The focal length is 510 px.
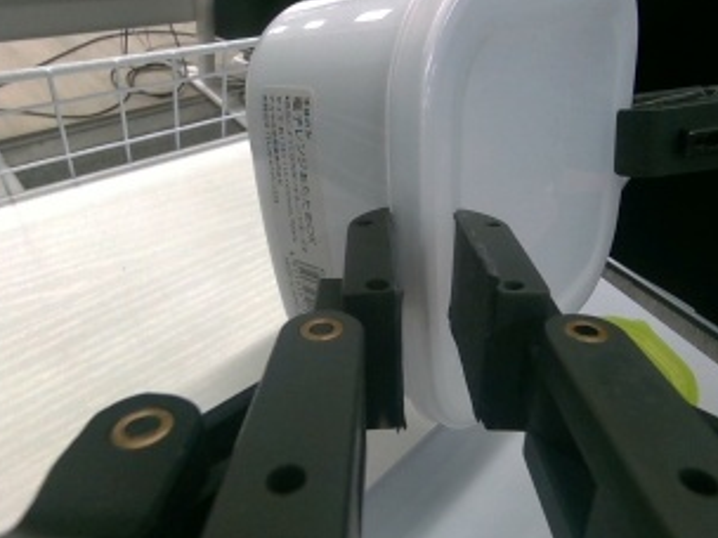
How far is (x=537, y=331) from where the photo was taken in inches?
3.18

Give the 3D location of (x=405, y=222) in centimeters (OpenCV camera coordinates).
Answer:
(1.1, -1.1, 11.9)

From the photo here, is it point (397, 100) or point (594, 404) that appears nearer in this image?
point (594, 404)

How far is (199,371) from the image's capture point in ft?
1.285

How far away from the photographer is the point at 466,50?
4.49 inches

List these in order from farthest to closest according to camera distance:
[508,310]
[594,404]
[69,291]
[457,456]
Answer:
1. [69,291]
2. [457,456]
3. [508,310]
4. [594,404]

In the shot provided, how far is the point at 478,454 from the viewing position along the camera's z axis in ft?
1.301

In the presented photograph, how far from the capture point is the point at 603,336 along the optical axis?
2.88 inches

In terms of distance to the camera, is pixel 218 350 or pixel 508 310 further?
pixel 218 350

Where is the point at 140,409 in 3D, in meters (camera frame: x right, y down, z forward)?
(-0.026, 0.017, 0.063)

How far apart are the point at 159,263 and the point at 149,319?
0.217ft

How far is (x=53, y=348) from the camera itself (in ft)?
1.301

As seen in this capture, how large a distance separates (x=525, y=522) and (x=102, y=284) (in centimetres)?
38.7

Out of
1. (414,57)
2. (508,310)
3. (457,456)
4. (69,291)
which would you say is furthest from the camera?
(69,291)

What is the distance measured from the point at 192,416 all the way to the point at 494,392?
5.0 centimetres

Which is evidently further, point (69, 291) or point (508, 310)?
point (69, 291)

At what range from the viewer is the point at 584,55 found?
0.162 m

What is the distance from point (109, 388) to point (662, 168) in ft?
1.224

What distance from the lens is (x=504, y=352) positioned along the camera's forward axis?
84 mm

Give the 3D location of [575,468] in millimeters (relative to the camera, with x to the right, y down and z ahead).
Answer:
(31, 29, 72)

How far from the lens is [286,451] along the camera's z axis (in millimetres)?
54

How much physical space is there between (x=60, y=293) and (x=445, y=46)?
1.388 feet

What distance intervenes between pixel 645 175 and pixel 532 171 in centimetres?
4.4
